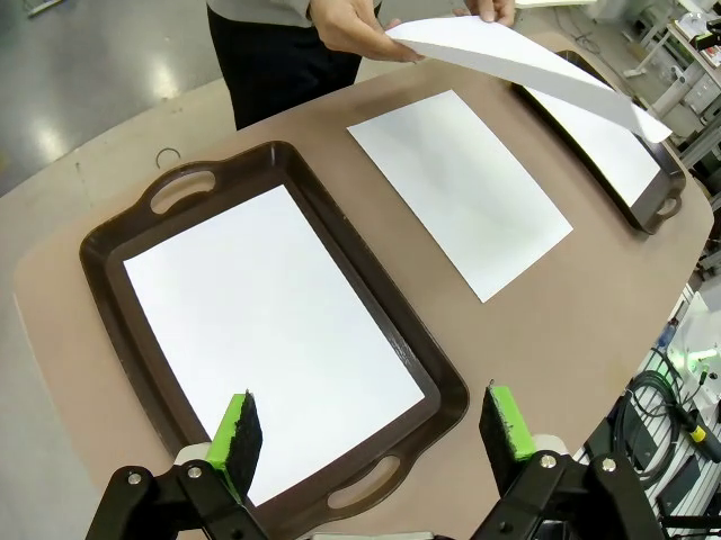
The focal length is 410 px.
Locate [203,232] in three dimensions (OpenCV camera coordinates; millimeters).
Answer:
(-177, -49, 441)

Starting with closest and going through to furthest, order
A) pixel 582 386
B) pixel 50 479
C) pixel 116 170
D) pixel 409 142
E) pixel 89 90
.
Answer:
pixel 582 386, pixel 409 142, pixel 50 479, pixel 116 170, pixel 89 90

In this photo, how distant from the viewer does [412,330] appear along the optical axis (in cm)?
43.3

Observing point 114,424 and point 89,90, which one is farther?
point 89,90

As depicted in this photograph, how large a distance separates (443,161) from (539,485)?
1.687 feet

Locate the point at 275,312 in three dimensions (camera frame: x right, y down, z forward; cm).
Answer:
(-8.8, 3.9, 42.5)

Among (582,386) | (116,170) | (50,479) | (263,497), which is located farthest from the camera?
(116,170)

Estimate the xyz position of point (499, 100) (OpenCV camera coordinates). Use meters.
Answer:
(0.242, -0.299, 0.625)

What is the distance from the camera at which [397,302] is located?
0.435 metres

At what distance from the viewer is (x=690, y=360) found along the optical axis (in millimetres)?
653

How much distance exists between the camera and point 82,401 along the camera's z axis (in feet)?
1.163

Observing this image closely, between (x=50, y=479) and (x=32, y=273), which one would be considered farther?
(x=50, y=479)

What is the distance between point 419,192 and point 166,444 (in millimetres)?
418

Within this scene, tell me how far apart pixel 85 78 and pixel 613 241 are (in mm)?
2097

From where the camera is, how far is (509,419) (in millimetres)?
117

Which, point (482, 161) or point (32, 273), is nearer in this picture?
point (32, 273)

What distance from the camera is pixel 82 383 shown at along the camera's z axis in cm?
36.2

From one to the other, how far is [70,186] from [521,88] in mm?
1528

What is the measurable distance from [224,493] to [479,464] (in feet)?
1.310

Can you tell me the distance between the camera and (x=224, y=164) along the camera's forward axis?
45.6 centimetres

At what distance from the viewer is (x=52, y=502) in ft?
2.933

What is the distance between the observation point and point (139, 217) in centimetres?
42.1

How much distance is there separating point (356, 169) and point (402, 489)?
388mm
